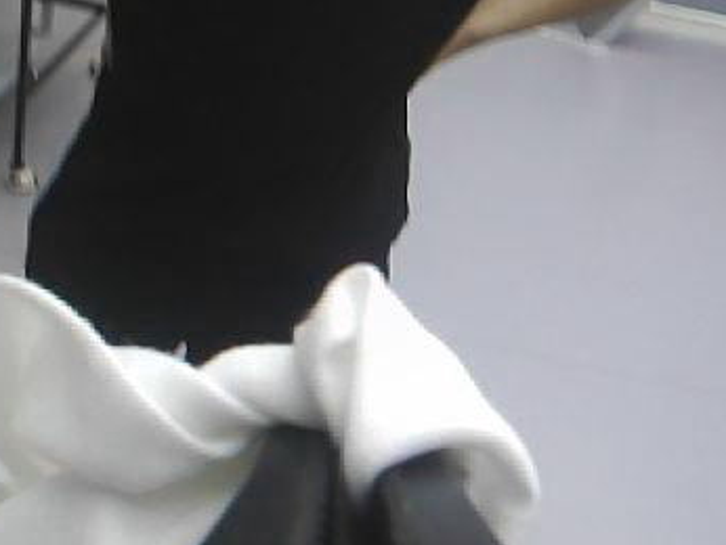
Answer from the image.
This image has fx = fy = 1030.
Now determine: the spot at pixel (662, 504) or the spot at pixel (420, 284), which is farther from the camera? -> the spot at pixel (420, 284)
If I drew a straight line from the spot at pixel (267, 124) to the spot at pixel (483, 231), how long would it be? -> 2.13 m
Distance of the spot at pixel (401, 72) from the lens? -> 0.93 m
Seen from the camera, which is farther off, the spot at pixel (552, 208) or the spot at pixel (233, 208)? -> the spot at pixel (552, 208)
